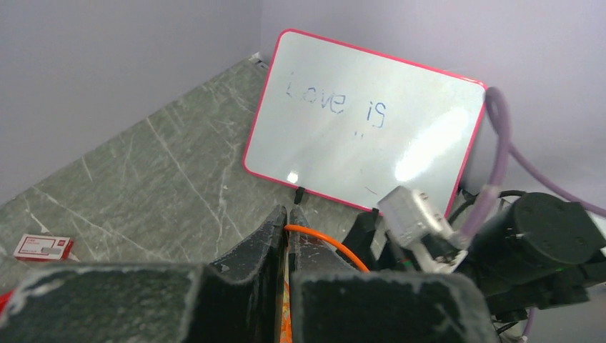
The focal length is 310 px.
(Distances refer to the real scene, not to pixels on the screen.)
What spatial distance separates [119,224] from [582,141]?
0.855 m

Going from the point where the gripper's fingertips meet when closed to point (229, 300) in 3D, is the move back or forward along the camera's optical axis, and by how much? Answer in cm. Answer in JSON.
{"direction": "back", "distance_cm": 10.4}

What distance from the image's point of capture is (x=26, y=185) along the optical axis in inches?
21.42

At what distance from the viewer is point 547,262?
0.715ft

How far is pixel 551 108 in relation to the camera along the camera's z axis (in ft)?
1.831

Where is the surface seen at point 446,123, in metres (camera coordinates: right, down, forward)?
(0.274, -0.094, 0.584)

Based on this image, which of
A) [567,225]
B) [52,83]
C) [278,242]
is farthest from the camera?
[52,83]

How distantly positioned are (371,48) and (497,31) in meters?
0.244

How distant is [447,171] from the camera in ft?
1.932

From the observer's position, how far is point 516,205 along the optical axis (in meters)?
0.234

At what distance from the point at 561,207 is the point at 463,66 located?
446 mm

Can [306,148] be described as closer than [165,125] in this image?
Yes

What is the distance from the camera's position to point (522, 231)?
221 millimetres

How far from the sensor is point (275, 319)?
0.266ft

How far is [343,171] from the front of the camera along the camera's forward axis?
0.610m

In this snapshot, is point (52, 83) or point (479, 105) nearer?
point (52, 83)

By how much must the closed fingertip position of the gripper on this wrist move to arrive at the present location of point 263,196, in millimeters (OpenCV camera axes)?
(-72, 30, 475)

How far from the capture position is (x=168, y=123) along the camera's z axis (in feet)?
2.244

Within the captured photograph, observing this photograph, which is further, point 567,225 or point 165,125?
point 165,125

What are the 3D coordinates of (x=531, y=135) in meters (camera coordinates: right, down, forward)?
(0.455, -0.076, 0.607)

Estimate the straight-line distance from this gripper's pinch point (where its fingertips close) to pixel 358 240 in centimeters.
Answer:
15.2

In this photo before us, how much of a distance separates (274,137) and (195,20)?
0.983 feet

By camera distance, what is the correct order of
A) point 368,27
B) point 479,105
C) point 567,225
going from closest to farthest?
point 567,225
point 479,105
point 368,27

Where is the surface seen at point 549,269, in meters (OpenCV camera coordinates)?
(0.181, 0.070, 0.223)

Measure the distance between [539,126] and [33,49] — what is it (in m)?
0.860

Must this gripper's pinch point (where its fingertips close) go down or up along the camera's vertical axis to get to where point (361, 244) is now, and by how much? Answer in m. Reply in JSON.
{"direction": "down", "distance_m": 0.048}

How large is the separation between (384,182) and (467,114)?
19.9cm
